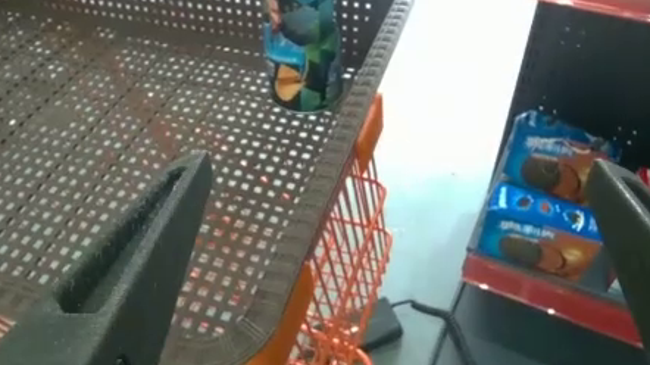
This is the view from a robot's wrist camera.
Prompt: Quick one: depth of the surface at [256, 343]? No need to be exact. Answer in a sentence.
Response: I'd say 0.21 m.

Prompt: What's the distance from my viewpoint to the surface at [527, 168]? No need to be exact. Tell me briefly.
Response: Approximately 0.71 m.

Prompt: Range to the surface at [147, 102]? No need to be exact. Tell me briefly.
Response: Looks like 0.43 m.

